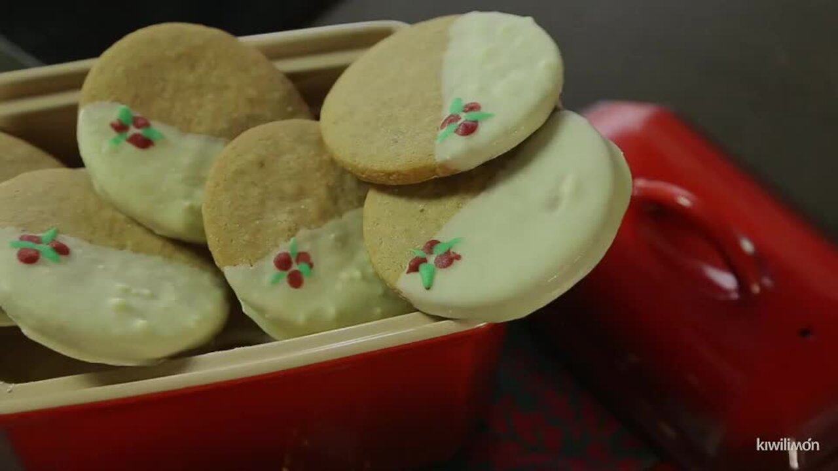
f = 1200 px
The cookie at (502, 226) is how far from the camera?
[A] 30.4 centimetres
[B] 6.8 centimetres
[C] 14.3 centimetres
[A] 30.4 centimetres
Let me know the length of the cookie at (502, 226).
[A] 2.7 centimetres
[B] 4.3 centimetres
[C] 6.8 centimetres
[C] 6.8 centimetres
Camera distance of the red berry icing at (40, 247)?
[A] 30.7 centimetres
[B] 55.5 centimetres
[A] 30.7 centimetres
